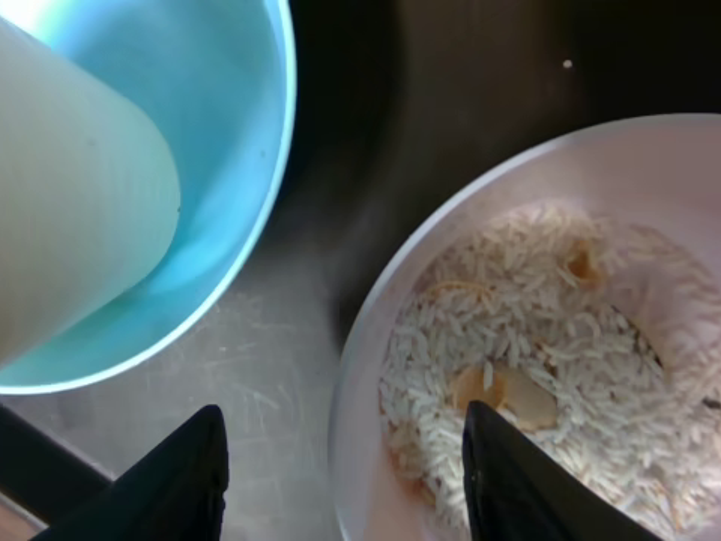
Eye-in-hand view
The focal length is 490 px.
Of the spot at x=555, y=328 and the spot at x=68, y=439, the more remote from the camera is the spot at x=68, y=439.
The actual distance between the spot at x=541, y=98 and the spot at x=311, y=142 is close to 6.2 cm.
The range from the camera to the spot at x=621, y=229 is 11.9 cm.
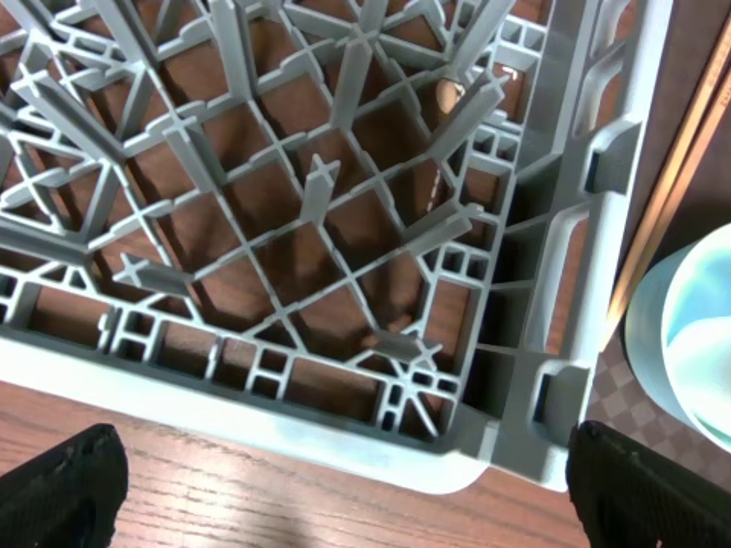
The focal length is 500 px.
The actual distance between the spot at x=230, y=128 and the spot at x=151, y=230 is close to 6.9 cm.
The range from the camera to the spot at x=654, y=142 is 29.8 cm.
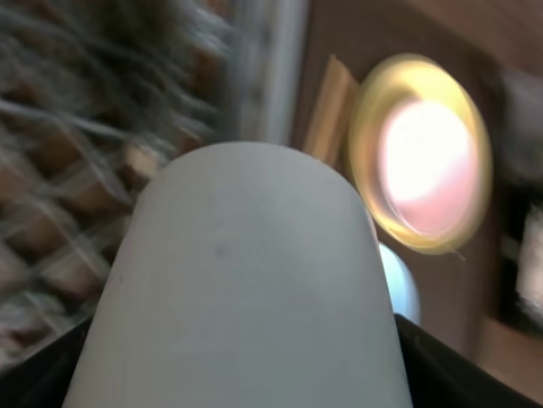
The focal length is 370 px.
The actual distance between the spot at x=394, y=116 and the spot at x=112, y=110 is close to 26.3 cm.
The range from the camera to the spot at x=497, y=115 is 47.1 cm.
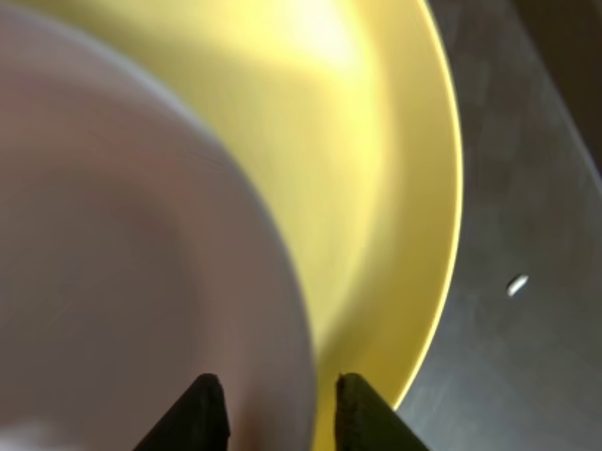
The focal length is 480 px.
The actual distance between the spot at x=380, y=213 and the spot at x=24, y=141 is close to 8.5 cm.
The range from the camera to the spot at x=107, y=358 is 10.9 cm.
